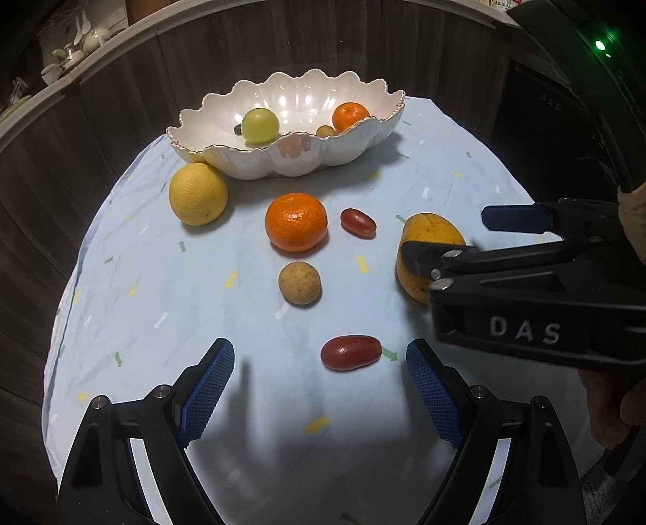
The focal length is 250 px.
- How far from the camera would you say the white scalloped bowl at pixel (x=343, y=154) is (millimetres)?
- 201 mm
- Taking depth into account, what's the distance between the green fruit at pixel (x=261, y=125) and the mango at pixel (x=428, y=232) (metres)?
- 0.228 m
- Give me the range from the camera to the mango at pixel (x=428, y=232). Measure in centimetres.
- 14.7 cm
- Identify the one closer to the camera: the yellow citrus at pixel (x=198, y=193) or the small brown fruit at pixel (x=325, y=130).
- the yellow citrus
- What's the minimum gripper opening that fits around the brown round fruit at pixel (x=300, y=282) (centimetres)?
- 2.5 cm
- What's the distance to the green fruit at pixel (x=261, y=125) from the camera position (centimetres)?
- 24.9 cm
